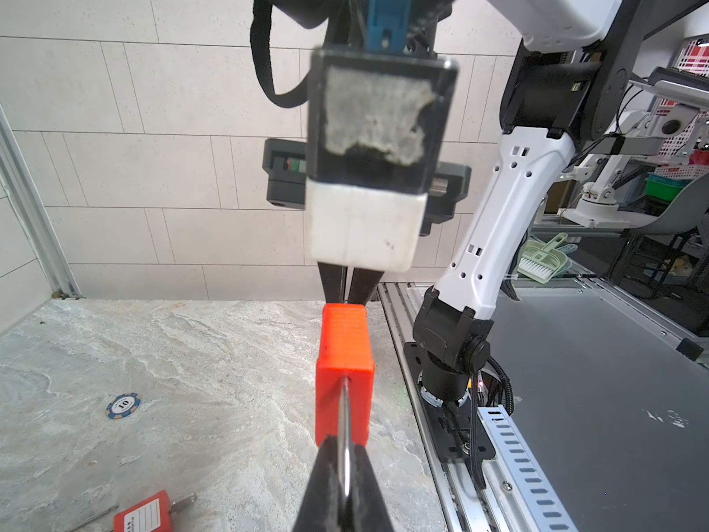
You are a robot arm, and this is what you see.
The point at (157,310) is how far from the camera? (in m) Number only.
0.583
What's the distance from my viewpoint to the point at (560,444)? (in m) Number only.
0.393
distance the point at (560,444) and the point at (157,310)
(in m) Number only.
0.712
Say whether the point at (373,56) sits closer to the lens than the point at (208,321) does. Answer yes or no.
yes
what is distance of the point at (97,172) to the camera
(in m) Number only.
0.568
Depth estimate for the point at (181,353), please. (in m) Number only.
0.486
